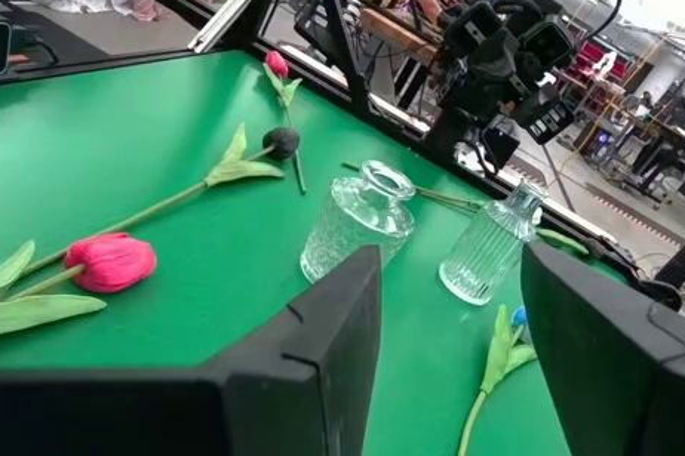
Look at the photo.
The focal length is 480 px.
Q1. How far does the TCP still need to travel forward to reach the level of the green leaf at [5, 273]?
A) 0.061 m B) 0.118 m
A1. B) 0.118 m

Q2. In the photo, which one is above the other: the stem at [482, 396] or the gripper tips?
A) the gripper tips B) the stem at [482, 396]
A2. A) the gripper tips

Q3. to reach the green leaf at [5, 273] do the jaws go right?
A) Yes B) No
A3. B) No

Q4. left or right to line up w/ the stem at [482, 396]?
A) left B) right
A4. B) right

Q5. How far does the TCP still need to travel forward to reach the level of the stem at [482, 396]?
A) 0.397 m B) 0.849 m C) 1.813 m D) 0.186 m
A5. D) 0.186 m

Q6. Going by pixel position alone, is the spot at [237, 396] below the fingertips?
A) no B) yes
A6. B) yes

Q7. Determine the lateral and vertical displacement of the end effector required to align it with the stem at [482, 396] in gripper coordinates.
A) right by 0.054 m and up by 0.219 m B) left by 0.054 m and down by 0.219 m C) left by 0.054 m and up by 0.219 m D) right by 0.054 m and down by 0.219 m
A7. D) right by 0.054 m and down by 0.219 m

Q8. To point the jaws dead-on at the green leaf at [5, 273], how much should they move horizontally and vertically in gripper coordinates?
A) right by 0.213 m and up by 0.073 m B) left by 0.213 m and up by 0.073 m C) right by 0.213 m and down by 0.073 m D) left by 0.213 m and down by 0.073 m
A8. D) left by 0.213 m and down by 0.073 m

